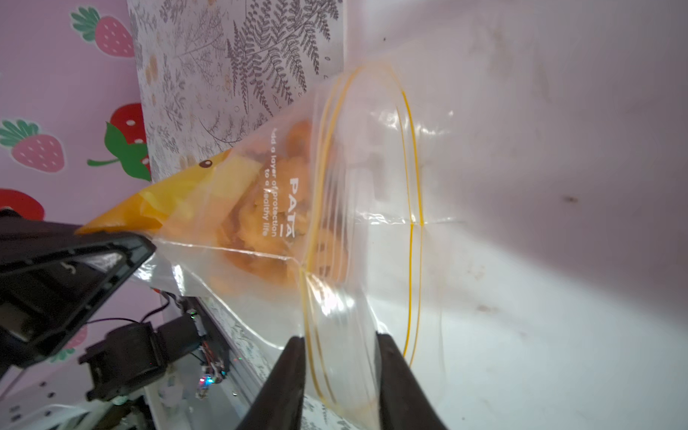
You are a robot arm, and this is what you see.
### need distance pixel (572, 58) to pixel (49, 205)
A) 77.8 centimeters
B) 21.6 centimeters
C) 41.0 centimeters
A

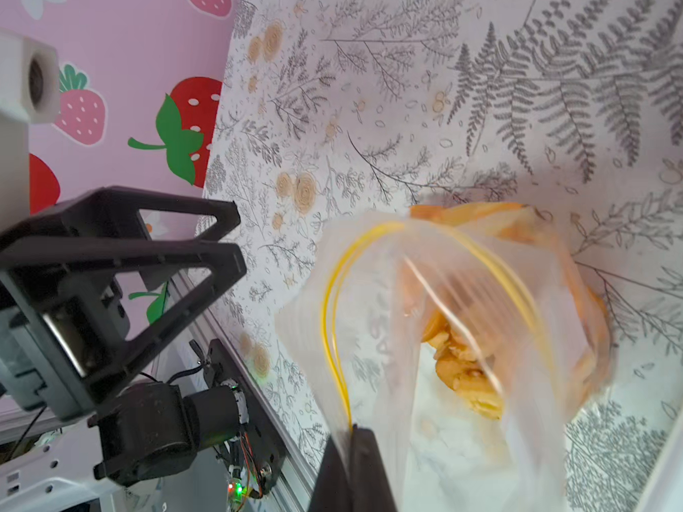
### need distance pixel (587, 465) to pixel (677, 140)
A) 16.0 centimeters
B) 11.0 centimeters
A

